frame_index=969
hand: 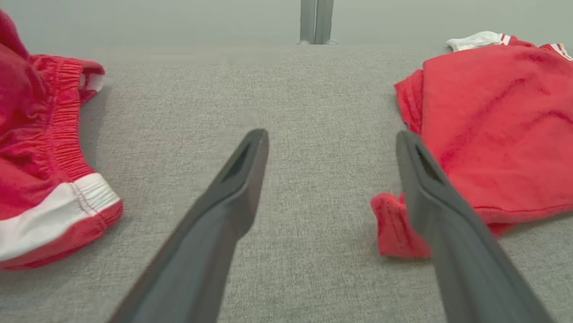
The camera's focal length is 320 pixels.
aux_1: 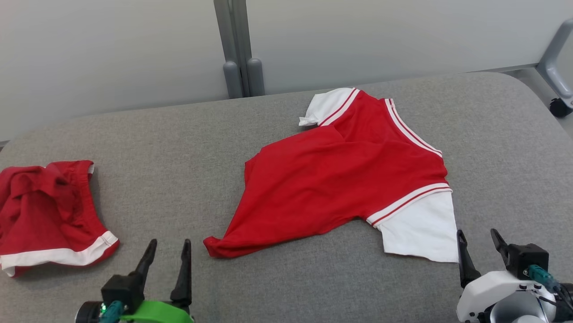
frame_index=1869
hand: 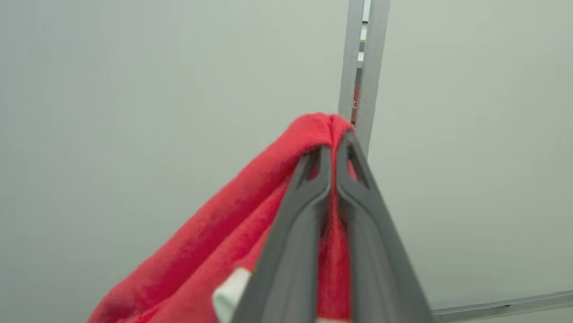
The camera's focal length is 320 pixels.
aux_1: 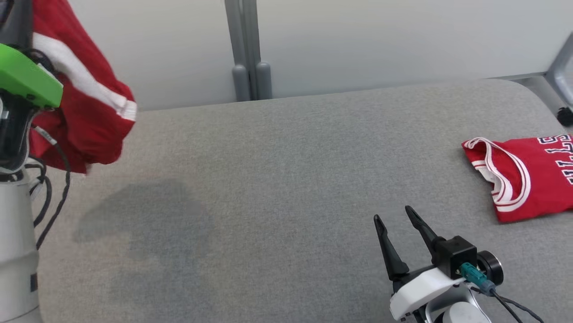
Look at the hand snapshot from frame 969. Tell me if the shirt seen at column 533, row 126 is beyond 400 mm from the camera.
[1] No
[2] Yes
[1] No
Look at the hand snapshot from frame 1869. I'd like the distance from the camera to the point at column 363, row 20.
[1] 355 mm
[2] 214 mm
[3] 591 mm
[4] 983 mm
[3] 591 mm
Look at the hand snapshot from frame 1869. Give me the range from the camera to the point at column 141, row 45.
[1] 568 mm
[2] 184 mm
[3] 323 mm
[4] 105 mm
[1] 568 mm
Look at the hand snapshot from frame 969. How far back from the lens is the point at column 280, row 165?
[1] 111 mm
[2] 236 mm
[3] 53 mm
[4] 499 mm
[2] 236 mm
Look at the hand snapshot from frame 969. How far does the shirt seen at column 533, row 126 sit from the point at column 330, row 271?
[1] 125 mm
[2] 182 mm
[2] 182 mm
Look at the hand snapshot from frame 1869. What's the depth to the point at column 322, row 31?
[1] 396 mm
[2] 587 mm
[2] 587 mm
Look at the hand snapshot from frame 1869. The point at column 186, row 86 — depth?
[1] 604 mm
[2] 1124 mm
[1] 604 mm
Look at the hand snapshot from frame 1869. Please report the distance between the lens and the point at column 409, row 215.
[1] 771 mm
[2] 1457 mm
[1] 771 mm
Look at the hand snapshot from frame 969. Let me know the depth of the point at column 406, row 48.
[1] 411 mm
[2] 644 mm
[1] 411 mm
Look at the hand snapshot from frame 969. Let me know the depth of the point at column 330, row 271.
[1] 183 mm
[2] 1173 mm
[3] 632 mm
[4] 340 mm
[1] 183 mm
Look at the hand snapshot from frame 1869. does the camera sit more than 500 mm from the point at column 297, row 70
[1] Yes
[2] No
[1] Yes
